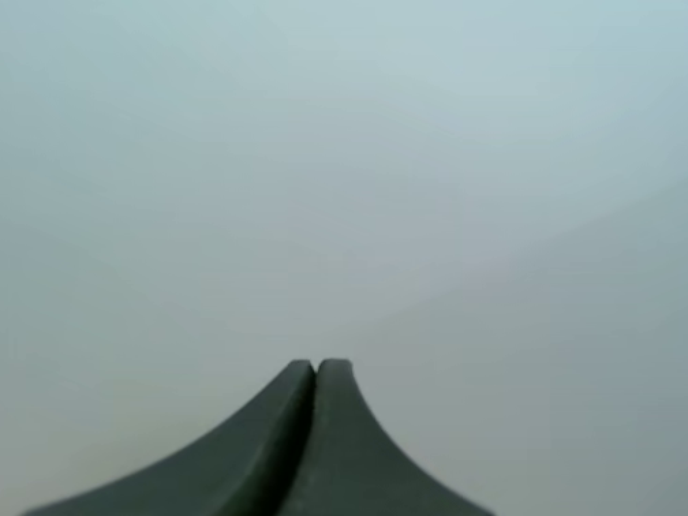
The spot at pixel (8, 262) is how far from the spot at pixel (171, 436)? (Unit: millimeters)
Around 223 millimeters
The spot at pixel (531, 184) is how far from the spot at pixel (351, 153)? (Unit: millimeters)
Around 161 millimeters
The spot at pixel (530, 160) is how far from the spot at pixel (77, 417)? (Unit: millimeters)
Around 466 millimeters
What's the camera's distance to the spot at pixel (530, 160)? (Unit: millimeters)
Around 452 millimeters
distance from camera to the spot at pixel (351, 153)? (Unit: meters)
Around 0.472 meters
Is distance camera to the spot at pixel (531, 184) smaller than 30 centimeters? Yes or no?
No
